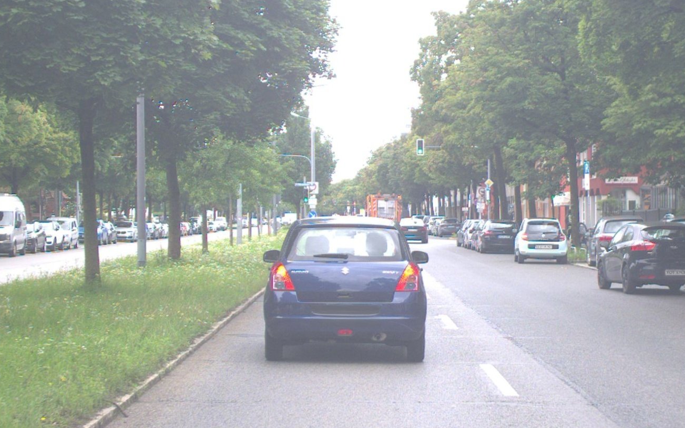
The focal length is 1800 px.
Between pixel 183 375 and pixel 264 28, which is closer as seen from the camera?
pixel 183 375

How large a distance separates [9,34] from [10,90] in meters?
0.59

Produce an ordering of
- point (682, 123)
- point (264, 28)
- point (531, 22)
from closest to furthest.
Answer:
point (264, 28) < point (682, 123) < point (531, 22)

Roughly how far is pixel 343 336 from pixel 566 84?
48.5m

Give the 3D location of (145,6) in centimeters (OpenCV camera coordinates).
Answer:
(-207, -217, 1909)

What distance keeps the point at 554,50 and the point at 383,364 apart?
50101mm

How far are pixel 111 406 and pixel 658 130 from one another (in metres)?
56.9

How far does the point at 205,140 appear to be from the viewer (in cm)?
4347

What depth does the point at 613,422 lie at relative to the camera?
43.6 ft

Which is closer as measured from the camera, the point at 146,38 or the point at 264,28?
the point at 146,38

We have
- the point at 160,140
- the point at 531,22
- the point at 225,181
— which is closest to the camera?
the point at 160,140

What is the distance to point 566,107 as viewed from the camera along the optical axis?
67025mm

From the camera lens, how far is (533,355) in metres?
19.3

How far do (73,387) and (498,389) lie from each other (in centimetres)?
434

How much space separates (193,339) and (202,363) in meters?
0.90

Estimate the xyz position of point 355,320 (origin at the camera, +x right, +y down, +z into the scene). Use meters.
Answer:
(0.12, 1.03, 17.58)

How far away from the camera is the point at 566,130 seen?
67.2 meters

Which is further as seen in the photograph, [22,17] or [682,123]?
[682,123]

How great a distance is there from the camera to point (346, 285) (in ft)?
57.8

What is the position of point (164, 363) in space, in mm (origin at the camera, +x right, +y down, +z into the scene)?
(-1467, 1221, 14871)

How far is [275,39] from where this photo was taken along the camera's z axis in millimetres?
27650

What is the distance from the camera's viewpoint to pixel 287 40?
27.7 metres

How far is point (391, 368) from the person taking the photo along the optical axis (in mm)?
17718
